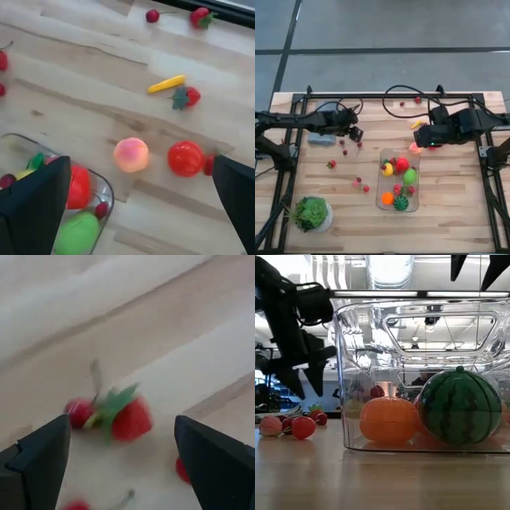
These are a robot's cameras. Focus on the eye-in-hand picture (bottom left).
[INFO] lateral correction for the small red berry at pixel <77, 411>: left
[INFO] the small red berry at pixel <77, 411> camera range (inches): 6
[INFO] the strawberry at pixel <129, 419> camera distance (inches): 6
